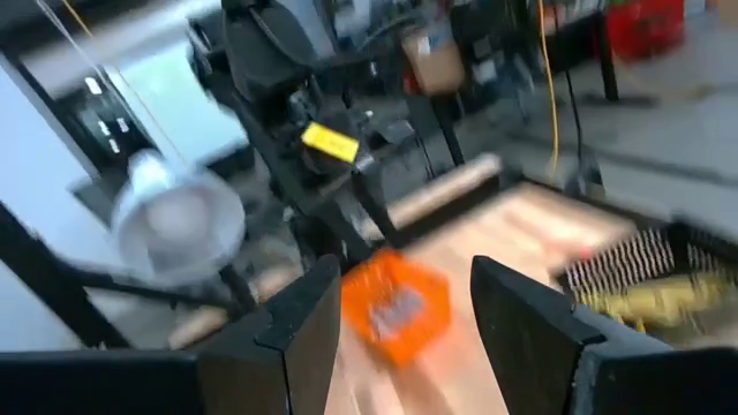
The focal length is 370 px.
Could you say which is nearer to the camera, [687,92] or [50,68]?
[687,92]

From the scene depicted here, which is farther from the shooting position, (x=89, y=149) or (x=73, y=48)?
(x=89, y=149)

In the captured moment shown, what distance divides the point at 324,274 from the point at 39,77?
3.867 metres

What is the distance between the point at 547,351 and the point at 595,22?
3.315 metres

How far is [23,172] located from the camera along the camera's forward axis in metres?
2.545

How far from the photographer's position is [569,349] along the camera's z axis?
0.200 feet

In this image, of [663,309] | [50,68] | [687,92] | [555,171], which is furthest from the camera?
[50,68]

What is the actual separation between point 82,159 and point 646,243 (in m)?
3.744

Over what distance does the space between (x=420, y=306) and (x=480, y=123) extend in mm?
3676

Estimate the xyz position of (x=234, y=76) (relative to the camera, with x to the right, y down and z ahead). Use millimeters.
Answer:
(-106, -98, 278)

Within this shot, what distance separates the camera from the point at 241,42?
27.9 centimetres

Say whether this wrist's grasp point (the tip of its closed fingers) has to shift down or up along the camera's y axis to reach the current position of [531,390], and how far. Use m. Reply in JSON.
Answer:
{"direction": "down", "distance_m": 0.018}

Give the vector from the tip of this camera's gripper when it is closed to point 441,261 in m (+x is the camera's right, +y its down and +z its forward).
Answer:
(0.091, 0.067, 0.481)

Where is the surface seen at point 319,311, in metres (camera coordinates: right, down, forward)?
(-0.012, 0.022, 0.077)

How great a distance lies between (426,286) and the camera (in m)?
0.486

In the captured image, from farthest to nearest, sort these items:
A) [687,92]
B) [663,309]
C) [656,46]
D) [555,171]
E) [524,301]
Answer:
[656,46] → [687,92] → [555,171] → [663,309] → [524,301]

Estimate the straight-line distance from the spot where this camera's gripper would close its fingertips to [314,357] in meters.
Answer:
0.043

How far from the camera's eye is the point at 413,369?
1.401ft

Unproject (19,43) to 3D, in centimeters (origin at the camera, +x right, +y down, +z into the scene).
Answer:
(-262.4, -120.1, 272.0)

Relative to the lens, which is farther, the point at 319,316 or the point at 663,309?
the point at 663,309

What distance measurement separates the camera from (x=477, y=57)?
7.161 ft

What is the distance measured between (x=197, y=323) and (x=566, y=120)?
3.117 meters

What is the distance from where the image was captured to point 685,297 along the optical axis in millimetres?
353

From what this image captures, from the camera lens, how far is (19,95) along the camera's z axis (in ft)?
8.898

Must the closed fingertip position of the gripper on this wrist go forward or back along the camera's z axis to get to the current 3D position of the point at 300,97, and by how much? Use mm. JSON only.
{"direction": "forward", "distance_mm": 192}

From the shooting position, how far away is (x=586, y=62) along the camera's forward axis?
3585 millimetres

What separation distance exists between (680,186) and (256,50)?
7.187 feet
